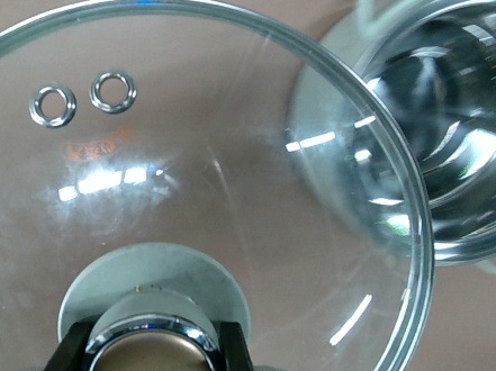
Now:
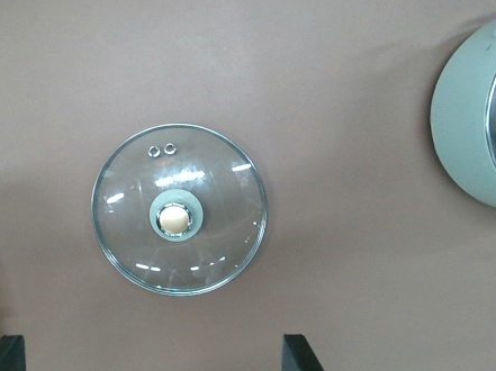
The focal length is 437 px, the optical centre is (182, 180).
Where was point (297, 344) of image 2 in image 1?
on the gripper
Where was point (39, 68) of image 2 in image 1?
out of view
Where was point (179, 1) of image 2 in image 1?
out of view
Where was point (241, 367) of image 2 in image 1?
out of view
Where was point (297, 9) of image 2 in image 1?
out of view
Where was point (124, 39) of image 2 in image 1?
out of view
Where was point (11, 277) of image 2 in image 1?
out of view
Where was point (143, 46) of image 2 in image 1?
out of view
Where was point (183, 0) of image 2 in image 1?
out of view
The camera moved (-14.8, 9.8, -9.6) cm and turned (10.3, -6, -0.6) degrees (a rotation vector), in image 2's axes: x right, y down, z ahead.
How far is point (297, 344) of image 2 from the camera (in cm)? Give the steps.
Match in image 1: it moves with the camera, so can't triangulate
Depth by eye ≈ 13.8 cm
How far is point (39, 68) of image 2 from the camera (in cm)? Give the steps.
Match in image 1: out of view, so can't triangulate
Depth by eye ≈ 57.8 cm
